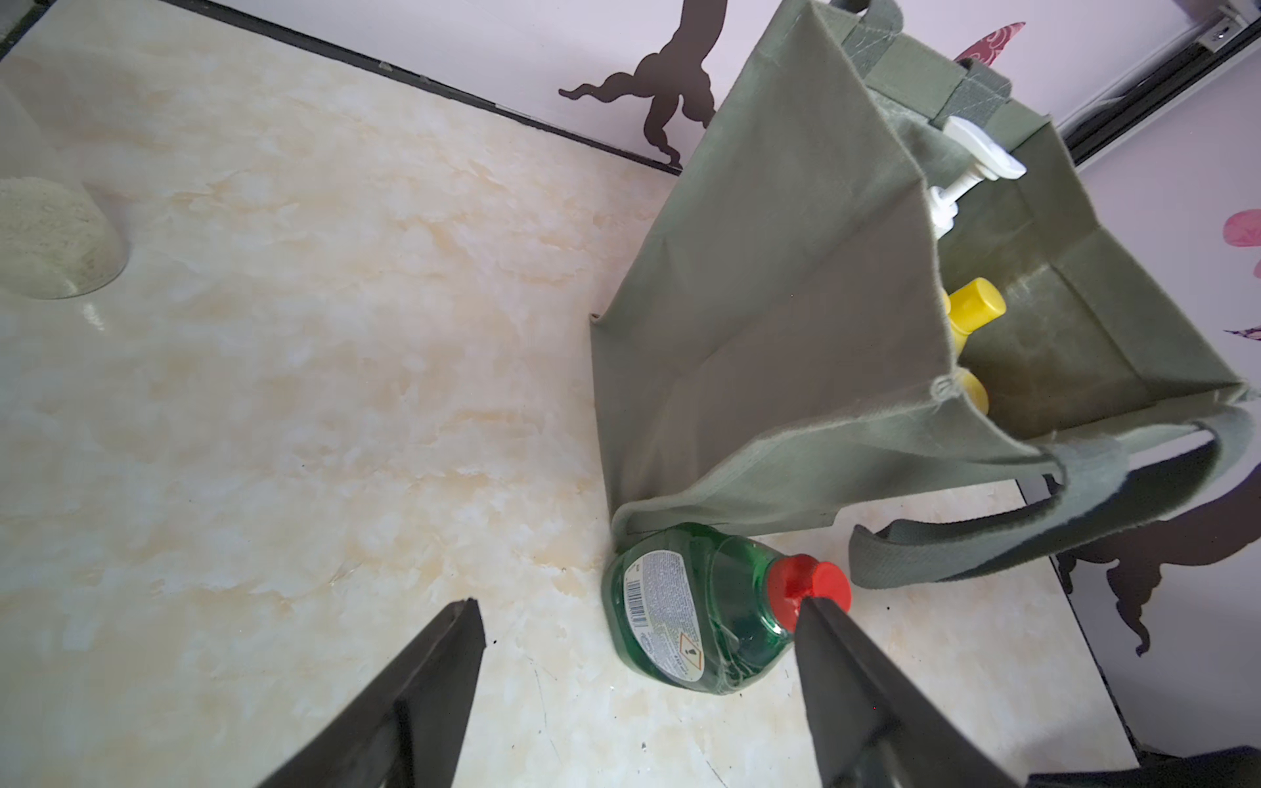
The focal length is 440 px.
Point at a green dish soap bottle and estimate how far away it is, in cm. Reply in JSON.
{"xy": [703, 595], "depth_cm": 22.9}
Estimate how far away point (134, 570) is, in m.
0.24
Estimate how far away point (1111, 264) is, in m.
0.26
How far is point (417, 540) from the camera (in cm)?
30.6
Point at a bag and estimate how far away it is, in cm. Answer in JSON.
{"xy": [790, 220], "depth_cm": 22.2}
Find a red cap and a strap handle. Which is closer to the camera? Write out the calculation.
Red cap: at (798, 578), depth ≈ 18.5 cm
Strap handle: at (1110, 488), depth ≈ 14.0 cm
Compare the depths: 14.0 < 18.5
Answer: strap handle
